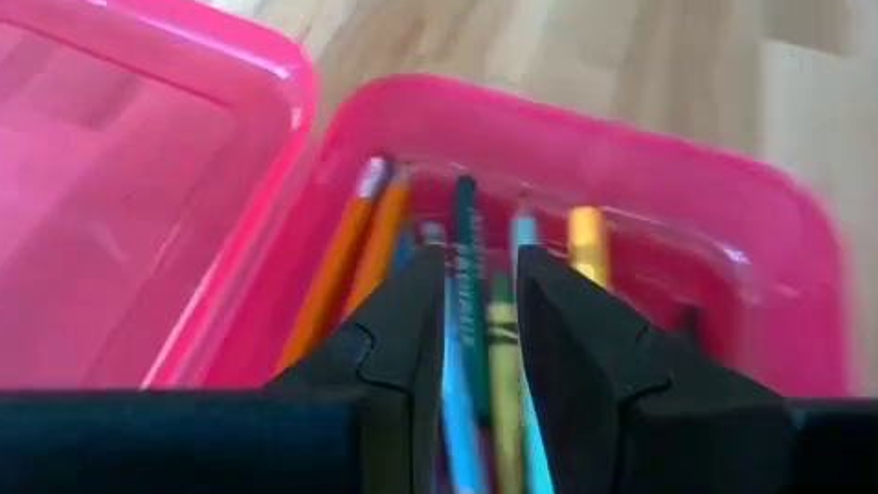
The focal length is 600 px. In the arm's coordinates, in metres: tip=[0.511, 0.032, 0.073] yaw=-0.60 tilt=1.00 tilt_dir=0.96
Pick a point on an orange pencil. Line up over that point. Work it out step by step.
Orange pencil: pixel (338, 259)
Spot straight below the gripper: (471, 378)
Gap right in the picture ≈ -0.036 m
Gap up in the picture ≈ 0.032 m
Picture right, in the arm's axes = (cos(yaw), sin(yaw)) = (cos(-0.60), sin(-0.60)) = (0.825, -0.565)
Picture up, in the arm's axes = (-sin(yaw), cos(yaw)) = (0.565, 0.825)
Move = gap right * picture right + gap up * picture up = -0.036 * (0.825, -0.565) + 0.032 * (0.565, 0.825) = (-0.012, 0.047) m
Goal = tip + move = (0.511, 0.032) + (-0.012, 0.047) = (0.499, 0.079) m
Distance to move = sqrt((-0.012)^2 + 0.047^2) = 0.049 m
Already lined up (within 0.02 m)? 0.049 >= 0.02, so no
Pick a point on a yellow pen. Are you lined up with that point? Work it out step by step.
Yellow pen: pixel (586, 224)
Spot straight below the gripper: (471, 378)
Gap right in the picture ≈ 0.036 m
Gap up in the picture ≈ 0.044 m
Picture right, in the arm's axes = (cos(yaw), sin(yaw)) = (cos(-0.60), sin(-0.60)) = (0.825, -0.565)
Picture up, in the arm's axes = (-sin(yaw), cos(yaw)) = (0.565, 0.825)
Move = gap right * picture right + gap up * picture up = 0.036 * (0.825, -0.565) + 0.044 * (0.565, 0.825) = (0.055, 0.016) m
Goal = tip + move = (0.511, 0.032) + (0.055, 0.016) = (0.566, 0.048) m
Distance to move = sqrt(0.055^2 + 0.016^2) = 0.057 m
Lined up (within 0.02 m)? 0.057 >= 0.02, so no
